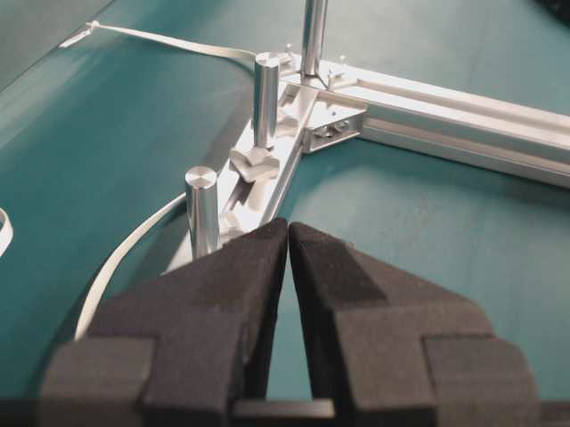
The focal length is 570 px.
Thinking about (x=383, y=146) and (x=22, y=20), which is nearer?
(x=383, y=146)

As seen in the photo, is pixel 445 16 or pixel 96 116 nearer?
pixel 96 116

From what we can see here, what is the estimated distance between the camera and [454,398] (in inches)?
2.67

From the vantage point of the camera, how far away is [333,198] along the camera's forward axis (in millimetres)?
317

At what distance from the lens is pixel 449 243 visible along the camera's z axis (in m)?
0.299

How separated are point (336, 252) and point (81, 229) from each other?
20.3 centimetres

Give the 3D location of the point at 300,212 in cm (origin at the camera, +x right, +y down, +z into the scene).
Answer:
(1.4, 0.1, 30.9)

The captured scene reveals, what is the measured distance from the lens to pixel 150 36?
0.421 metres

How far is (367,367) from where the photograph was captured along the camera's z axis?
87 millimetres

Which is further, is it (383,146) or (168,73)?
(168,73)

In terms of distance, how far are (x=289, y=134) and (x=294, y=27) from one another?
17.0 cm

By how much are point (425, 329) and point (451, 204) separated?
0.804 ft

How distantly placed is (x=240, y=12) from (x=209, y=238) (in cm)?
28.1

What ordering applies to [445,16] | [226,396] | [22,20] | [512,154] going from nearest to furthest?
[226,396] → [512,154] → [22,20] → [445,16]

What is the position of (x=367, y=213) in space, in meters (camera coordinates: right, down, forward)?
(0.051, 0.002, 0.311)

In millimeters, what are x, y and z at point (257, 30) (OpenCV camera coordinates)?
(-13, -138, 436)

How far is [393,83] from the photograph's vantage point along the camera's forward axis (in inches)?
13.40

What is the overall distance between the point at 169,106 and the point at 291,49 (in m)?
0.110

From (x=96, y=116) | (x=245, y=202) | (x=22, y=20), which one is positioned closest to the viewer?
(x=245, y=202)

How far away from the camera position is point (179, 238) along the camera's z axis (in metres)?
0.292

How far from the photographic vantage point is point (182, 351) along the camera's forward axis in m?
0.088

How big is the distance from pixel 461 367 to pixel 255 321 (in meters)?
0.044

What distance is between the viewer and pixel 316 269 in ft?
0.374
